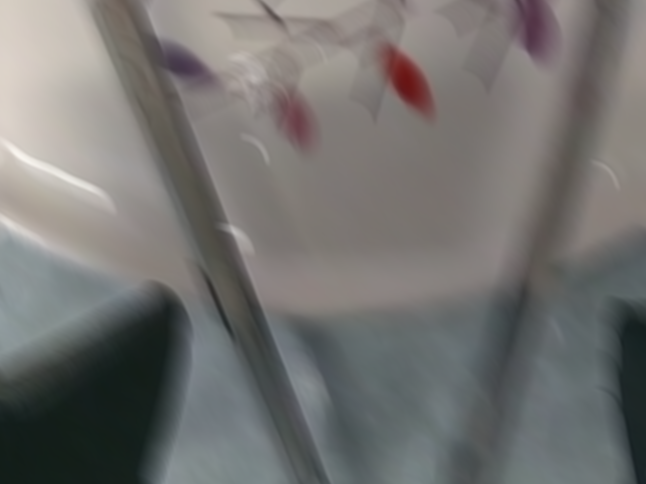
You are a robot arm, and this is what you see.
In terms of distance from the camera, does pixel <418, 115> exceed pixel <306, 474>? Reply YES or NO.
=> NO
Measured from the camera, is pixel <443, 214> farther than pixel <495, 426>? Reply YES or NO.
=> NO
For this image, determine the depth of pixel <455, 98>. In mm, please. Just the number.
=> 156
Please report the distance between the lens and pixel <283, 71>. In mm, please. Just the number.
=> 156
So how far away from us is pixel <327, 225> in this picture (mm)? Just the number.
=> 168
